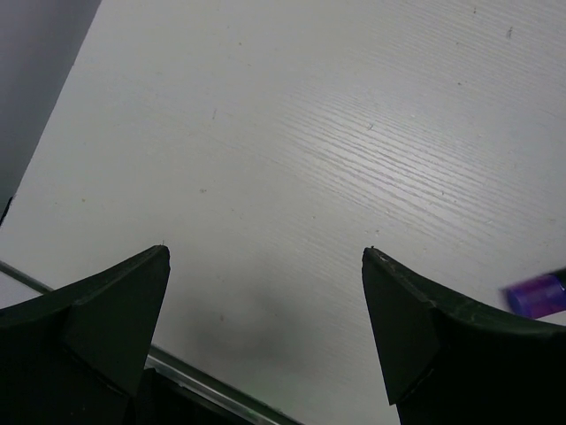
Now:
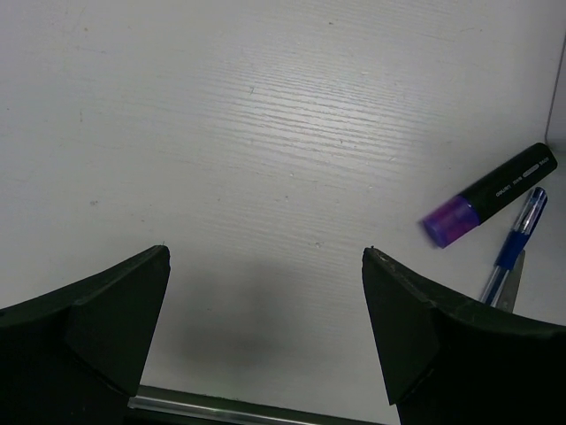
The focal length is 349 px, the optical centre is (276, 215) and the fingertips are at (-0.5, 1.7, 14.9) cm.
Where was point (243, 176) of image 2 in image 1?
[342, 202]
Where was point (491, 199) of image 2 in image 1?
out of view
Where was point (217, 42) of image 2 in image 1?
[350, 78]
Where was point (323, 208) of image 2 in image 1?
[409, 251]
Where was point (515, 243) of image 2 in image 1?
out of view
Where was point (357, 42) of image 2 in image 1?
[480, 106]
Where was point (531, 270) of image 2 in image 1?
out of view
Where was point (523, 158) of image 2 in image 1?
out of view
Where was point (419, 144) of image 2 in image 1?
[520, 215]
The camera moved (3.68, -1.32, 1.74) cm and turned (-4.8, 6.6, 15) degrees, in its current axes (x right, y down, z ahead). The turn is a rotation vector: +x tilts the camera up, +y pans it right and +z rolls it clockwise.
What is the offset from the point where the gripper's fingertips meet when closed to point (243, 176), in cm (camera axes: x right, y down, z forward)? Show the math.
Match in image 1: (342, 202)
Lens distortion: small
With the camera's turn undone = (342, 202) rotated by (4.8, -6.6, -15) degrees = (293, 162)
Parallax in x = 293 - 243 = 50 px
Pixels from centre = 293 - 276 = 17 px
Depth = (focal length · move right - pixels from centre · move ahead) / parallax = (349 · 3.68 - 17 · 1.74) / 50 = (1284.32 - 29.58) / 50 = 1254.74 / 50 = 25.1 cm
Right of the camera = (x - centre x) · depth / focal length = (243 - 276) · 25.1 / 349 = -2.4 cm
Down from the camera = (y - centre y) · depth / focal length = (176 - 215) · 25.1 / 349 = -2.8 cm
Offset = (right, down, depth) - fingertips = (-2.4, -2.8, 25.1) - (-0.5, 1.7, 14.9) = (-1.9, -4.5, 10.2) cm
Would the fingertips close on that exact spot? no
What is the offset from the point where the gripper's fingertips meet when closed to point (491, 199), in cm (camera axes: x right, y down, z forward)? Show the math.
Match in image 1: out of view, so can't triangulate
Estimated depth ≈ 24.6 cm
Right of the camera ≈ 15.4 cm
Down from the camera ≈ -1.2 cm
Offset = (right, down, depth) - fingertips = (15.4, -1.2, 24.6) - (-0.5, 1.7, 14.9) = (15.9, -2.9, 9.7) cm
Would the fingertips close on that exact spot? no
